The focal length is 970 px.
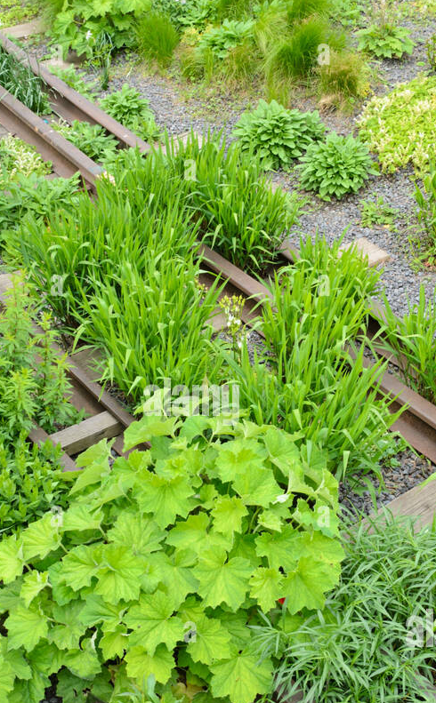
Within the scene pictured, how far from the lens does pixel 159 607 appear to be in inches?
154

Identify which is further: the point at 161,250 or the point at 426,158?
the point at 426,158

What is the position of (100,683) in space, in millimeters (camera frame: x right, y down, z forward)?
(-511, 1441, 4068)

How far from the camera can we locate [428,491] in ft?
16.3

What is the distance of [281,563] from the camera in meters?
4.14

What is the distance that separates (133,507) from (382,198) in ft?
11.5

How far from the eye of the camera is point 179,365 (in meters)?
5.05

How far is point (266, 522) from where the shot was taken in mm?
4155

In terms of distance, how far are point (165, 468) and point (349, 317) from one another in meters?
1.65

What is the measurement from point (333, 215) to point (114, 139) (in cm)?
180

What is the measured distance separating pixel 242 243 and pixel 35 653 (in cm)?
305

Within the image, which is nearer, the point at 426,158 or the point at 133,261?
the point at 133,261

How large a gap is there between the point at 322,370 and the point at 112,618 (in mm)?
1805

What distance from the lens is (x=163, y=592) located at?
157 inches

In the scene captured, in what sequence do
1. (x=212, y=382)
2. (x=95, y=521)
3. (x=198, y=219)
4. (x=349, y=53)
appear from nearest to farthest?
1. (x=95, y=521)
2. (x=212, y=382)
3. (x=198, y=219)
4. (x=349, y=53)

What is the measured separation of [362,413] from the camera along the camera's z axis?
4.88 meters

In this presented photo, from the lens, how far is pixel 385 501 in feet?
16.3

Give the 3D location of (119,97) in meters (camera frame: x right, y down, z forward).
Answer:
(-0.78, -2.00, 7.84)

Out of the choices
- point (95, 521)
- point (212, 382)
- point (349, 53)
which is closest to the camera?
point (95, 521)

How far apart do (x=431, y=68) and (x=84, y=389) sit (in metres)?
4.43

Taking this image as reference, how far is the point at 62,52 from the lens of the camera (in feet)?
28.3

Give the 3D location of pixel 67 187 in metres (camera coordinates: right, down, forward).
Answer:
(-1.02, -1.11, 6.67)

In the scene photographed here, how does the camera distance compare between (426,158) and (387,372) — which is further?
(426,158)
